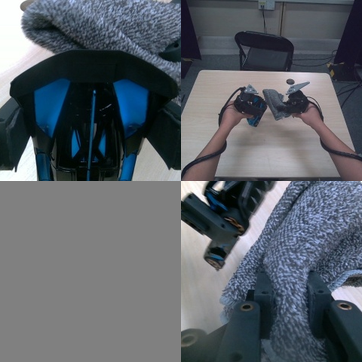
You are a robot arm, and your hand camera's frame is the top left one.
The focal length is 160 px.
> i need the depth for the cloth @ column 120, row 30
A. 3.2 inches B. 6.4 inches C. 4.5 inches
C. 4.5 inches
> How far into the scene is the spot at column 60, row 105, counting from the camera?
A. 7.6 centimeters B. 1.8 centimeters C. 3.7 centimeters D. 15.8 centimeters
A. 7.6 centimeters
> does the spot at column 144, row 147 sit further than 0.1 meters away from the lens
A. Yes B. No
A. Yes
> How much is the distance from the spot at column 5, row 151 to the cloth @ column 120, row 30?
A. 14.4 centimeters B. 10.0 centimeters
B. 10.0 centimeters
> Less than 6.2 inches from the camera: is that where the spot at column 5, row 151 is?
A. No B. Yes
B. Yes
